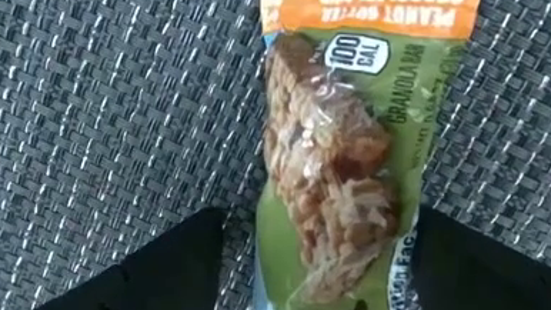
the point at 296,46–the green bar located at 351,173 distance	2.7 cm
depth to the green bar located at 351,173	8.6 cm
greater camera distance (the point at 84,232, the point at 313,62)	the point at 84,232
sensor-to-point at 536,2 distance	9.4 cm
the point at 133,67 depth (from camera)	10.0 cm
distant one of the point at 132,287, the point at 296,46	the point at 296,46
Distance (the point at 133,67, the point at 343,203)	5.3 cm
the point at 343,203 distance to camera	8.7 cm
